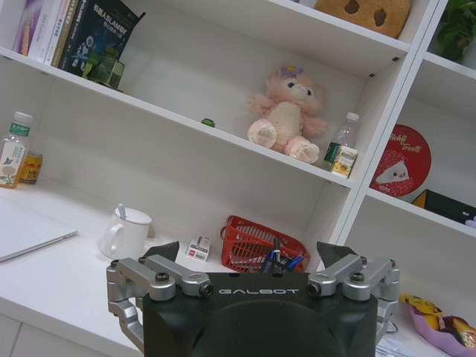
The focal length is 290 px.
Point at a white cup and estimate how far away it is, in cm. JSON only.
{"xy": [121, 242], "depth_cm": 61.9}
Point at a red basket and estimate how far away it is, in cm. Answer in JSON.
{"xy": [248, 241], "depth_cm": 77.8}
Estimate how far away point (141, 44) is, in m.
0.94
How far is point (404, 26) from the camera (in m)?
0.76
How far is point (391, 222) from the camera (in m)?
0.95
